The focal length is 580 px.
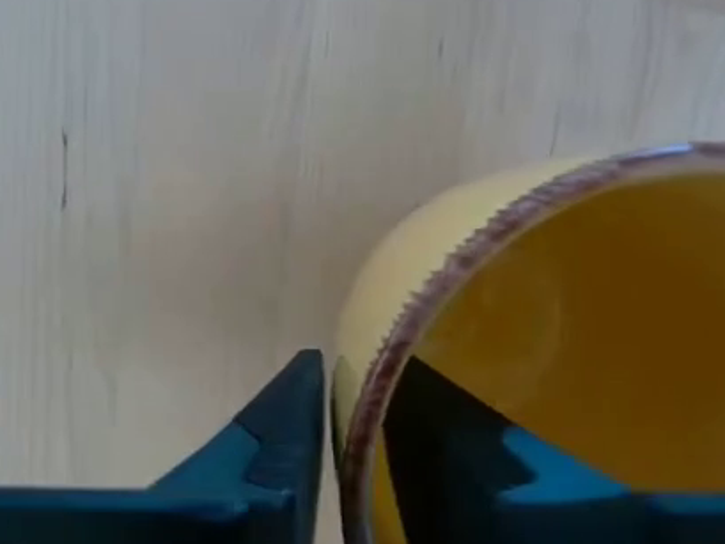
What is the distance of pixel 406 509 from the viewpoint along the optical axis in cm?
8.8

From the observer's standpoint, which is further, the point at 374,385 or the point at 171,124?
the point at 171,124

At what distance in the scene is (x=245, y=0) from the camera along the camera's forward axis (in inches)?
6.35

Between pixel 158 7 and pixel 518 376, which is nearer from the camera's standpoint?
pixel 158 7

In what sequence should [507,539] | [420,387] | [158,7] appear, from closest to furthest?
[507,539] → [420,387] → [158,7]

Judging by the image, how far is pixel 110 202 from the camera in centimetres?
16.1

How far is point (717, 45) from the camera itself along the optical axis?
0.185 metres

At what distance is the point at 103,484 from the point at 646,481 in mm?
152

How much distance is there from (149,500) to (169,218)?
0.140 m

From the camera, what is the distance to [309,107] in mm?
167

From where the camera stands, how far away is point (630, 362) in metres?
0.171

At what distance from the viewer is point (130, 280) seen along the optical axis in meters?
0.164

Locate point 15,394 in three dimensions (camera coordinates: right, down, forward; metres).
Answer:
(-0.104, 0.037, 0.161)

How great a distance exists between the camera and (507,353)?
0.584ft

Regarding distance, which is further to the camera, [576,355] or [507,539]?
[576,355]

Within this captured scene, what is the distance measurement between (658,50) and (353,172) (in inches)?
3.91

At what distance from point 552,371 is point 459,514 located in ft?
0.392

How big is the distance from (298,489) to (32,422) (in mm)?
140

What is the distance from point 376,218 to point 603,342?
0.075m

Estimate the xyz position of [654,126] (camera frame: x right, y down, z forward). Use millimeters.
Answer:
(88, -44, 185)

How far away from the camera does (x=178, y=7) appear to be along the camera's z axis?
0.520ft

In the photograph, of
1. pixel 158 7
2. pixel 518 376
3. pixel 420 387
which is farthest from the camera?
pixel 518 376

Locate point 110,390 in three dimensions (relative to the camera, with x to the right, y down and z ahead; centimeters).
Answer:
(-7.6, 3.6, 16.6)
